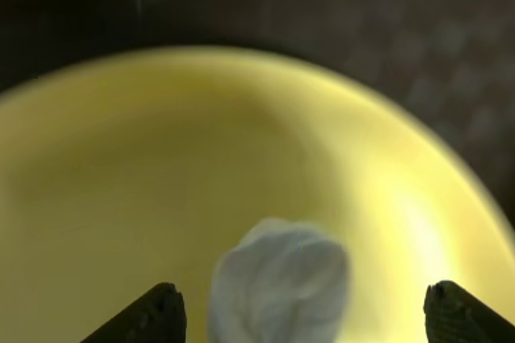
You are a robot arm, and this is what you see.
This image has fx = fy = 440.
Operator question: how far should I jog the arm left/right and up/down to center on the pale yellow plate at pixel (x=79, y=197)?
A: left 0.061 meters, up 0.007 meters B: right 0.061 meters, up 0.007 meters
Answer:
A
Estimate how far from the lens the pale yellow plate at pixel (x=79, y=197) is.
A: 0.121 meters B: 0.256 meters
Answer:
A
